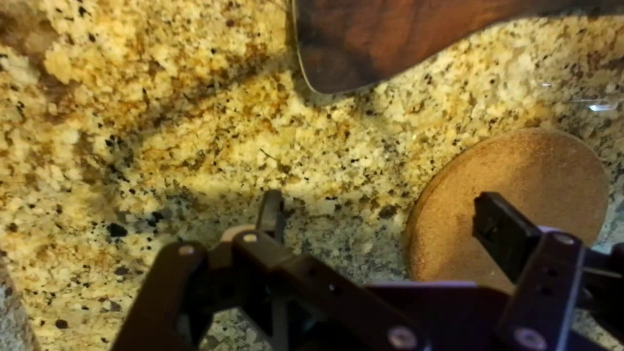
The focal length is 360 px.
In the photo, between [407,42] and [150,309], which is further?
[407,42]

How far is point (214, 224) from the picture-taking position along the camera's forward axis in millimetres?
258

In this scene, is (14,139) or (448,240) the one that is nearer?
(14,139)

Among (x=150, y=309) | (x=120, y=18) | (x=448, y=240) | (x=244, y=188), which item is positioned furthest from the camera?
(x=448, y=240)

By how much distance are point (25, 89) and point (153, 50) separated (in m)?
0.075

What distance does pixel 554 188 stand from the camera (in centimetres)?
28.2

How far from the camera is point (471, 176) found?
0.877 ft

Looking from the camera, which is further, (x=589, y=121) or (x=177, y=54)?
(x=589, y=121)

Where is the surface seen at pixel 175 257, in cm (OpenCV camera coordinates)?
(-4.0, 2.3, 10.3)

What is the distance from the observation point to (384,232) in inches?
11.29

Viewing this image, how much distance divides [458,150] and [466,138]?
0.011 meters

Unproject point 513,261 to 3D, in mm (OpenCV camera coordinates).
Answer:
(73, 31, 131)

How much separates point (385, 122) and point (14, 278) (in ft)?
0.917

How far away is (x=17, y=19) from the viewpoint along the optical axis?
0.621 feet

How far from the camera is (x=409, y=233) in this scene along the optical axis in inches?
11.13

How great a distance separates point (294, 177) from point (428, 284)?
6.55 inches

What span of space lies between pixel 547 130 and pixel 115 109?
11.64 inches

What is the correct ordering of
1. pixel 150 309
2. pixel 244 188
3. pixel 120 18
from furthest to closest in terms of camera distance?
pixel 244 188
pixel 120 18
pixel 150 309

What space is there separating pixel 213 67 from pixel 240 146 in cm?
5.2

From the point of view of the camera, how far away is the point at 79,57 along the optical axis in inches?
7.94

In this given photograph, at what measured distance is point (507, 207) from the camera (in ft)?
0.461

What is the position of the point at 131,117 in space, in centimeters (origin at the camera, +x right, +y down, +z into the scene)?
(-11.2, -3.6, 21.9)

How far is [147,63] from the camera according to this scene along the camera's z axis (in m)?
0.209
